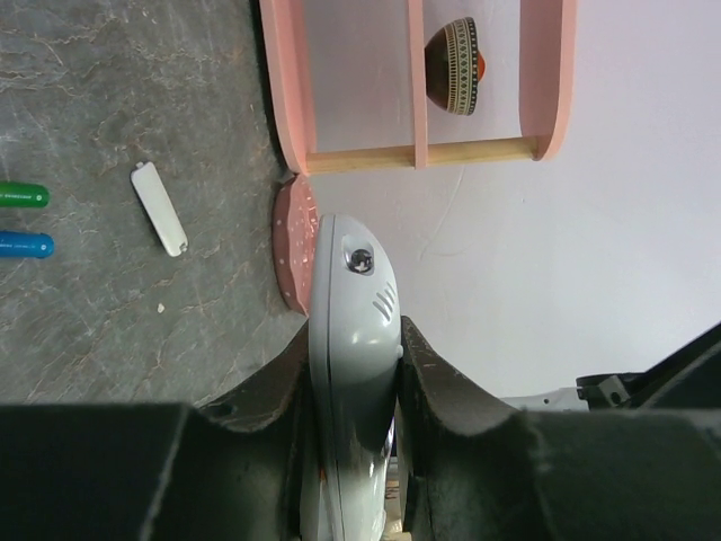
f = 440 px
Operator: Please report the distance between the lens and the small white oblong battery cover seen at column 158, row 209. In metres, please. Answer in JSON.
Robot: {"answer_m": 0.284}
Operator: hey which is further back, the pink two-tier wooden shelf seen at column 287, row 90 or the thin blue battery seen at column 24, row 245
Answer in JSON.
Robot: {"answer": "pink two-tier wooden shelf"}
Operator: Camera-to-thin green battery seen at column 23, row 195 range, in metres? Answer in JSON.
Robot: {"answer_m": 0.176}
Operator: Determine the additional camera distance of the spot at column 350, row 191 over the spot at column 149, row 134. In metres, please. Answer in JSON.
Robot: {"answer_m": 0.484}
